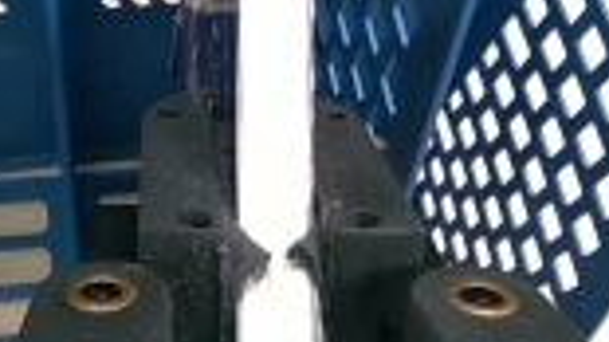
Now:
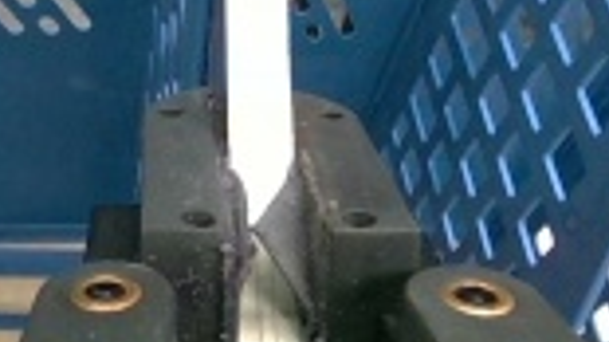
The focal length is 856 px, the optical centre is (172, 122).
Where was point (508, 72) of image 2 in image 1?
[341, 51]
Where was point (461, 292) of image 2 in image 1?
on the gripper
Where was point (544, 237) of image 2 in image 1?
hidden
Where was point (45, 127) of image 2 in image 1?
out of view
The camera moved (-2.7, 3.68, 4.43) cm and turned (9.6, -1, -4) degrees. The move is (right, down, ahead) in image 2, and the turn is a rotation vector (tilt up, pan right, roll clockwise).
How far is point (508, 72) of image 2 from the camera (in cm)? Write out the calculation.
Match in image 1: (341, 51)
Lens distortion: small
Without the rotation = (341, 51) rotated by (-9.6, 1, 4) degrees = (356, 207)
Parallax in x = 356 - 508 = -152 px
Pixels from centre = 356 - 172 = 184 px
Depth = (focal length * move right - pixels from centre * move ahead) / parallax = (856 * (-2.7) - 184 * 4.43) / (-152) = (-2311.2 - 815.12) / (-152) = -3126.32 / (-152) = 20.6 cm
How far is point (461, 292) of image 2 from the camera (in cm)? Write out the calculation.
Match in image 1: it moves with the camera, so can't triangulate
Depth by eye: about 7.5 cm
